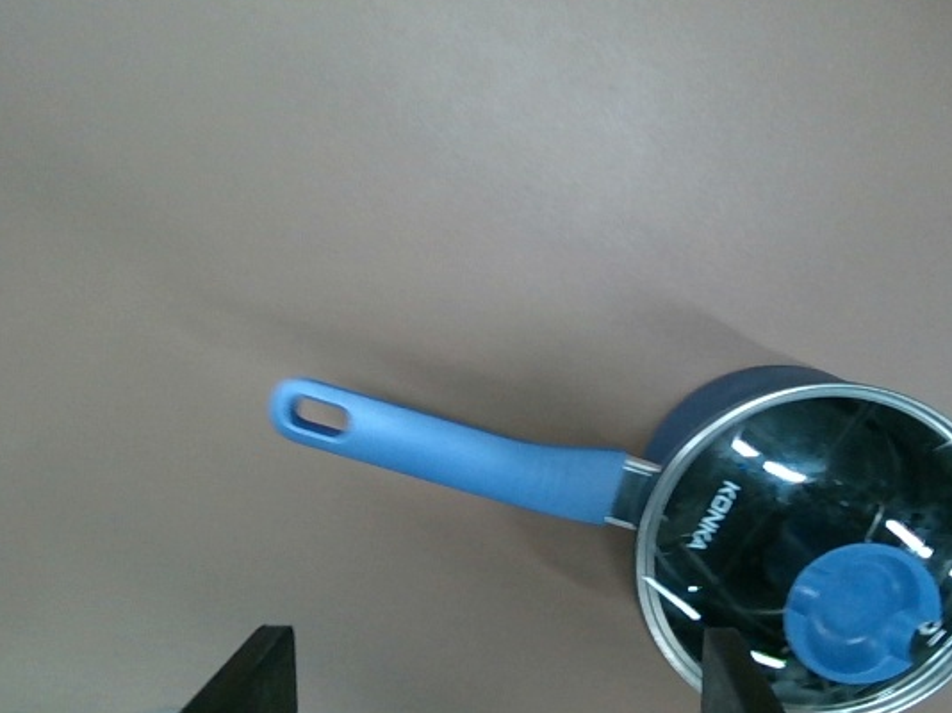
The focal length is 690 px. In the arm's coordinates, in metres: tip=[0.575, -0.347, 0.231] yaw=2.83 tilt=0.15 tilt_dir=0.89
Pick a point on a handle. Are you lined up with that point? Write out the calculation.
Handle: at (553, 480)
Going straight down, the gripper lands at: (540, 441)
Error right in the image ≈ 0.006 m
Error up in the image ≈ -0.017 m
Image right, in the arm's axes = (cos(yaw), sin(yaw)) = (cos(2.83), sin(2.83)) = (-0.952, 0.307)
Image up, in the arm's axes = (-sin(yaw), cos(yaw)) = (-0.307, -0.952)
Move = error right × image right + error up × image up = 0.006 × (-0.952, 0.307) + (-0.017) × (-0.307, -0.952) = (0.000, 0.018) m
Target = tip + move = (0.575, -0.347) + (0.000, 0.018) = (0.575, -0.329) m
Length of the move = √(0.000² + 0.018²) = 0.018 m
Lined up (within 0.02 m)? 0.018 < 0.02, so yes
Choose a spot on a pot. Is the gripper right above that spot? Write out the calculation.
Pot: at (815, 514)
Going straight down, the gripper lands at: (540, 441)
Error right in the image ≈ 0.125 m
Error up in the image ≈ -0.034 m
Image right, in the arm's axes = (cos(yaw), sin(yaw)) = (cos(2.83), sin(2.83)) = (-0.952, 0.307)
Image up, in the arm's axes = (-sin(yaw), cos(yaw)) = (-0.307, -0.952)
Move = error right × image right + error up × image up = 0.125 × (-0.952, 0.307) + (-0.034) × (-0.307, -0.952) = (-0.109, 0.071) m
Target = tip + move = (0.575, -0.347) + (-0.109, 0.071) = (0.466, -0.276) m
Length of the move = √((-0.109)² + 0.071²) = 0.130 m
Lined up (within 0.02 m)? 0.130 ≥ 0.02, so no
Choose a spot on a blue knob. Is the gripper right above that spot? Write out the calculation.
Blue knob: at (858, 603)
Going straight down, the gripper lands at: (540, 441)
Error right in the image ≈ 0.130 m
Error up in the image ≈ -0.056 m
Image right, in the arm's axes = (cos(yaw), sin(yaw)) = (cos(2.83), sin(2.83)) = (-0.952, 0.307)
Image up, in the arm's axes = (-sin(yaw), cos(yaw)) = (-0.307, -0.952)
Move = error right × image right + error up × image up = 0.130 × (-0.952, 0.307) + (-0.056) × (-0.307, -0.952) = (-0.107, 0.093) m
Target = tip + move = (0.575, -0.347) + (-0.107, 0.093) = (0.468, -0.254) m
Length of the move = √((-0.107)² + 0.093²) = 0.142 m
Lined up (within 0.02 m)? 0.142 ≥ 0.02, so no
